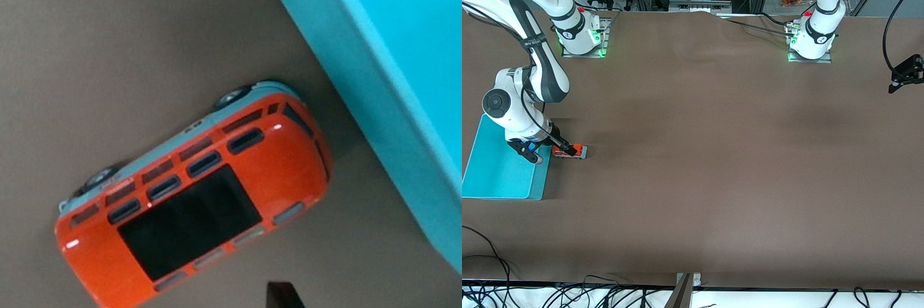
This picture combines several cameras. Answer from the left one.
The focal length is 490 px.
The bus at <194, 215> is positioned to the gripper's right.
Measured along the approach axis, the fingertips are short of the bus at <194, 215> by 0.03 m.
